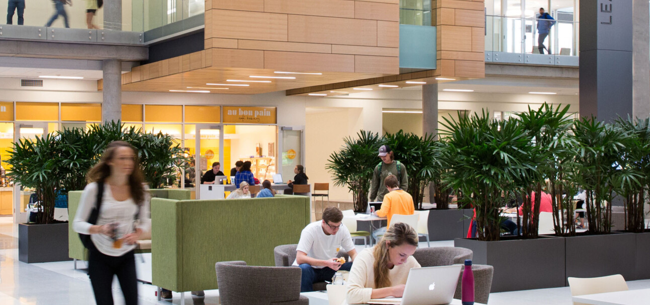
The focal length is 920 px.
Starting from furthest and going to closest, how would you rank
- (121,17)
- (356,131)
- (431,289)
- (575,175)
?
(356,131)
(121,17)
(575,175)
(431,289)

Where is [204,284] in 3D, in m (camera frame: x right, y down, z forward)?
(-1.14, 1.25, 8.70)

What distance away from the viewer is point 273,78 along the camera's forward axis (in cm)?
1769

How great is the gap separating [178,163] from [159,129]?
7659 millimetres

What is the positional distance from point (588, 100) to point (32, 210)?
29.7 ft

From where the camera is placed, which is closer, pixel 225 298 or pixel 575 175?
pixel 225 298

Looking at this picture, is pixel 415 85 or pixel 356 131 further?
pixel 356 131

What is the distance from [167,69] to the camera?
1682 centimetres

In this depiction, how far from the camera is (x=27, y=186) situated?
1336 cm

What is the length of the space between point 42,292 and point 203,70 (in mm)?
6660

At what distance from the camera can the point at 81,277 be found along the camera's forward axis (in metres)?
11.0

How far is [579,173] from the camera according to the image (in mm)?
10595

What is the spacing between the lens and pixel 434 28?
699 inches

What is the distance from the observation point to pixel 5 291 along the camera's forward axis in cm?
986

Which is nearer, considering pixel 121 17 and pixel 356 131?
pixel 121 17

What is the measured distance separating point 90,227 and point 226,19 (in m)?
9.88

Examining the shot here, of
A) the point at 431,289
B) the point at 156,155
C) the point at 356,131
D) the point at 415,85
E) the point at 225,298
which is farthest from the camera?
the point at 356,131

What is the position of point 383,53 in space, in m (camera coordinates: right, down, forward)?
(1.07, -1.79, 16.64)

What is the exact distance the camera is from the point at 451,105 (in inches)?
1081

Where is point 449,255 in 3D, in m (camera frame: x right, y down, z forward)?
(0.99, 0.81, 7.30)

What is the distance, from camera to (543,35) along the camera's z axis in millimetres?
21241

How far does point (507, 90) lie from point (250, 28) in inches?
528

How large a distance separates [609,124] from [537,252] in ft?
10.2
